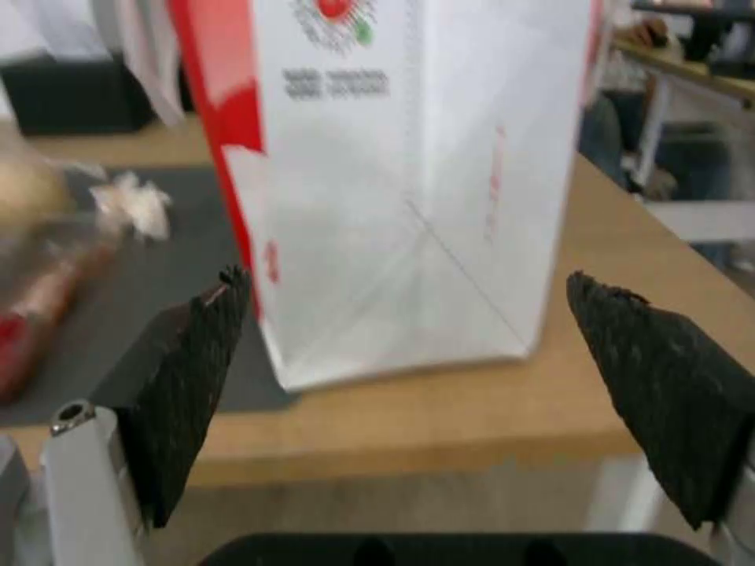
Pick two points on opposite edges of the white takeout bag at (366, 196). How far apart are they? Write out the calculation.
Physical size ≈ 23.8 cm
Edges: (226, 196), (567, 196)
Size in pixels = 567 - 226 = 341 px
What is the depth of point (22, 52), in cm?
74.2
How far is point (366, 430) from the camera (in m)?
0.272
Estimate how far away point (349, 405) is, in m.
0.285
